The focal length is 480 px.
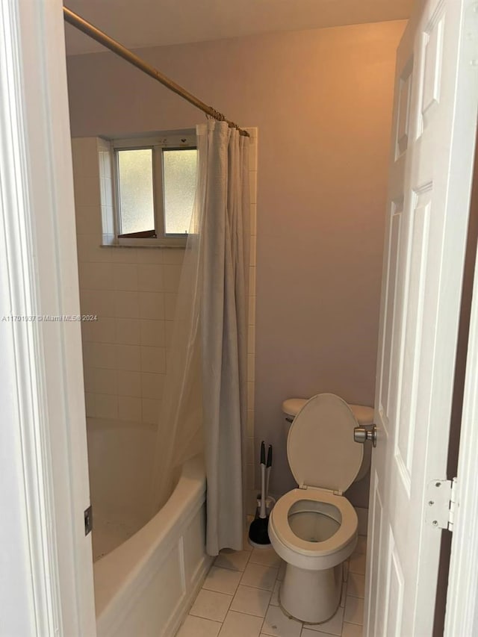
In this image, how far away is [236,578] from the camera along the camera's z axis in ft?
7.13

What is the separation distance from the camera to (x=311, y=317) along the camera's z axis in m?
2.36

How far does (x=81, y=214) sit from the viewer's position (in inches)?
101

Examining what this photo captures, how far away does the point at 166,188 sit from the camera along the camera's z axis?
100.0 inches

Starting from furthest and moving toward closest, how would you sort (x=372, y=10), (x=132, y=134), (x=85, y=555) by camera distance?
1. (x=132, y=134)
2. (x=372, y=10)
3. (x=85, y=555)

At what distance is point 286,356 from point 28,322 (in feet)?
5.73

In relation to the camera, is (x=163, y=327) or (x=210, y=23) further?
(x=163, y=327)

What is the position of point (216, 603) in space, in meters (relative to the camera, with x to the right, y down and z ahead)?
(-0.09, 1.21, 2.02)

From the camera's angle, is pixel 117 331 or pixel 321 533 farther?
pixel 117 331

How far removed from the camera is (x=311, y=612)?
75.6 inches

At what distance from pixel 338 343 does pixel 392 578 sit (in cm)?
135

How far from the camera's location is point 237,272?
6.89 feet

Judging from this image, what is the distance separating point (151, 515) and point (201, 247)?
130cm

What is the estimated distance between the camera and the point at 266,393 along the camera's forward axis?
2.49 meters

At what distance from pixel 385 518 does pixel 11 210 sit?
1.09m

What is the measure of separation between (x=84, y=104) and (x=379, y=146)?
1504mm

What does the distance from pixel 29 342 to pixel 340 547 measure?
4.96 ft

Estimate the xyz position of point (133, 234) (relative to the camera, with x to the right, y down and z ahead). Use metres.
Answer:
(-0.58, -0.46, 2.61)

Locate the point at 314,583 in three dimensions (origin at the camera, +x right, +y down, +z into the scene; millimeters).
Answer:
(305, 1067, 1920)

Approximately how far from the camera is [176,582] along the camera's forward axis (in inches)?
73.6

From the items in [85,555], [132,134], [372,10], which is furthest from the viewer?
[132,134]

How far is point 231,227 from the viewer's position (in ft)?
6.63

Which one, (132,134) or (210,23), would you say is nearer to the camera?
(210,23)
